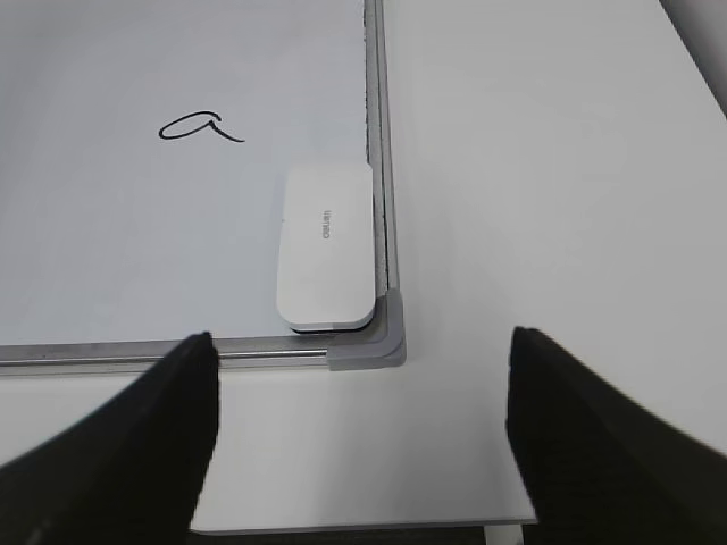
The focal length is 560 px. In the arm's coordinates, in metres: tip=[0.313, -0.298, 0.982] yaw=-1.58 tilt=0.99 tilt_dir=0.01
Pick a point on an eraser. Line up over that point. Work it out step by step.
Eraser: at (327, 245)
Going straight down, the gripper lands at: (368, 511)
Offset right in the image ~ -0.022 m
Offset up in the image ~ 0.149 m
Image right, in the arm's axes = (cos(yaw), sin(yaw)) = (cos(-1.58), sin(-1.58)) = (-0.009, -1.000)
Image up, in the arm's axes = (-sin(yaw), cos(yaw)) = (1.000, -0.009)
Move = offset right * image right + offset up * image up = -0.022 * (-0.009, -1.000) + 0.149 * (1.000, -0.009) = (0.149, 0.021) m
Goal = tip + move = (0.313, -0.298) + (0.149, 0.021) = (0.462, -0.277) m
Length of the move = sqrt(0.149**2 + 0.021**2) = 0.150 m
Already lined up (within 0.02 m)? 0.150 >= 0.02, so no
